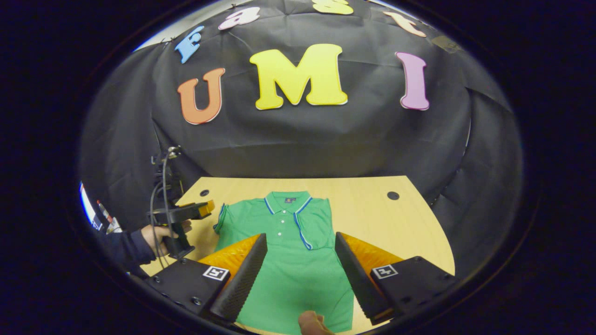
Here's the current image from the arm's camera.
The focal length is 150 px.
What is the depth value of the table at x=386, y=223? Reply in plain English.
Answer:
From the viewpoint of this photo, the table at x=386, y=223 is 40.0 cm away.
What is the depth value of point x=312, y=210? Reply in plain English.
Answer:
From the viewpoint of this photo, point x=312, y=210 is 50.2 cm away.
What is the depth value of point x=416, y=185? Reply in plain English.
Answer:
From the viewpoint of this photo, point x=416, y=185 is 62.3 cm away.
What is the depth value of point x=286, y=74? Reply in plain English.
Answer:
From the viewpoint of this photo, point x=286, y=74 is 45.5 cm away.
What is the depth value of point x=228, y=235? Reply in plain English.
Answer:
From the viewpoint of this photo, point x=228, y=235 is 40.6 cm away.
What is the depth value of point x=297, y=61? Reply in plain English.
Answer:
From the viewpoint of this photo, point x=297, y=61 is 42.0 cm away.
